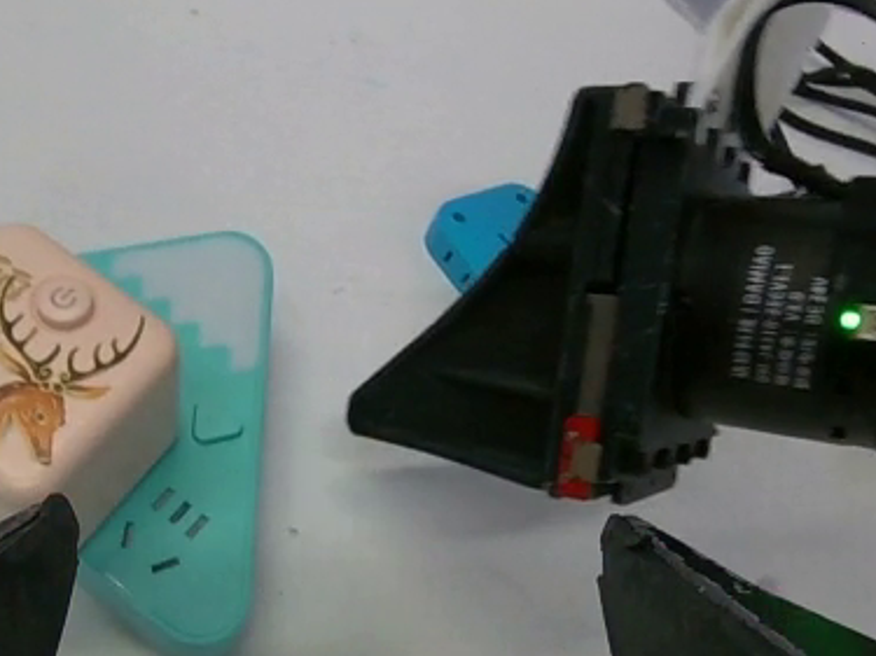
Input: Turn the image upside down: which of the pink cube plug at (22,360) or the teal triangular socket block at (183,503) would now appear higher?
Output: The teal triangular socket block.
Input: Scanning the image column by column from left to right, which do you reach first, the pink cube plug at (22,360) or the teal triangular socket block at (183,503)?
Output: The pink cube plug.
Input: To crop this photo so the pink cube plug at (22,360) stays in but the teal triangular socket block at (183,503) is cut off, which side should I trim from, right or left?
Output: Right.
